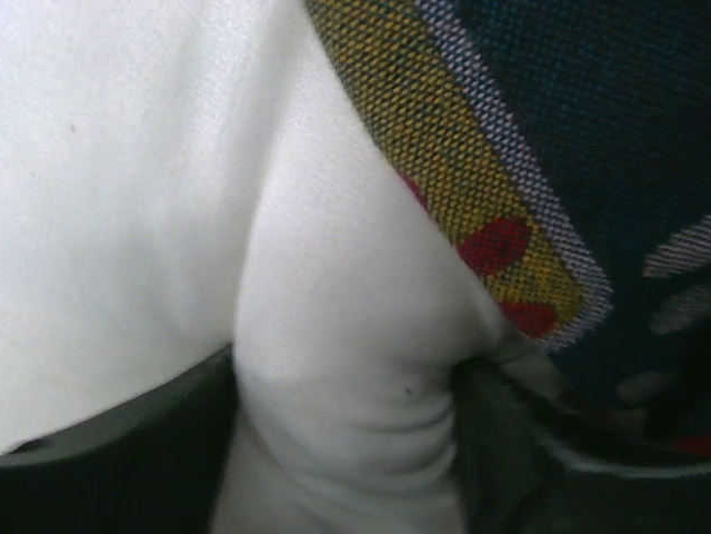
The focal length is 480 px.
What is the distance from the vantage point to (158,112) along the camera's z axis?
0.102 meters

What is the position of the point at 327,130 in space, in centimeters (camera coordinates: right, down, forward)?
(-0.5, -2.5, 8.9)

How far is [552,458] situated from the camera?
64mm

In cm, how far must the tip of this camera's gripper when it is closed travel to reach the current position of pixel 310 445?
4.0

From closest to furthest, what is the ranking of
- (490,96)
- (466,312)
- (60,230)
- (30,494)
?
(30,494) → (490,96) → (466,312) → (60,230)

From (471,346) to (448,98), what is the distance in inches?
2.10

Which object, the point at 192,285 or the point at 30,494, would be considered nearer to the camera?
the point at 30,494

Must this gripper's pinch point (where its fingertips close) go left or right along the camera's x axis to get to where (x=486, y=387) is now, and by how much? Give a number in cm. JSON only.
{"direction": "right", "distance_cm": 3.1}

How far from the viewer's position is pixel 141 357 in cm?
12.6

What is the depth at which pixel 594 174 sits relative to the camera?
79 mm

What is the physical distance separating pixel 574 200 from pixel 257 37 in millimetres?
64

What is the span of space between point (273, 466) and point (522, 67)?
0.104 meters

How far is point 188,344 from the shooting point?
0.122 meters

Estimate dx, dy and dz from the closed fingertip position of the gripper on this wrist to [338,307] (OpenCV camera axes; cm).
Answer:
(-0.1, -1.7, -5.1)

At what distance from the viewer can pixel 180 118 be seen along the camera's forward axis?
3.94 inches

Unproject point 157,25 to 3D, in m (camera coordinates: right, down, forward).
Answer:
(-0.040, -0.048, 0.097)

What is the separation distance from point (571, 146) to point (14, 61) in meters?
0.123

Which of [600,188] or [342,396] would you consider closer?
[600,188]

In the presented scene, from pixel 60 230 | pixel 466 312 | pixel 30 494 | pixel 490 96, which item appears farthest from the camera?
pixel 60 230

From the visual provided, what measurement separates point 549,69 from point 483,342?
2.22 inches

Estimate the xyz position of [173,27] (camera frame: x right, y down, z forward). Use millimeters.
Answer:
(-36, -47, 95)

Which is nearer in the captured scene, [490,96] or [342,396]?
[490,96]

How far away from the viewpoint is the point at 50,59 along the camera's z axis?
4.31 inches

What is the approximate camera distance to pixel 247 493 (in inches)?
4.77

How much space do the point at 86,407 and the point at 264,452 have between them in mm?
52

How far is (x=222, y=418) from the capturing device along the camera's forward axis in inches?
4.69

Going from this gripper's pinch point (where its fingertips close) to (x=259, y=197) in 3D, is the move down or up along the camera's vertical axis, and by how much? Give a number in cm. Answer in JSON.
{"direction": "up", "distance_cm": 4.0}
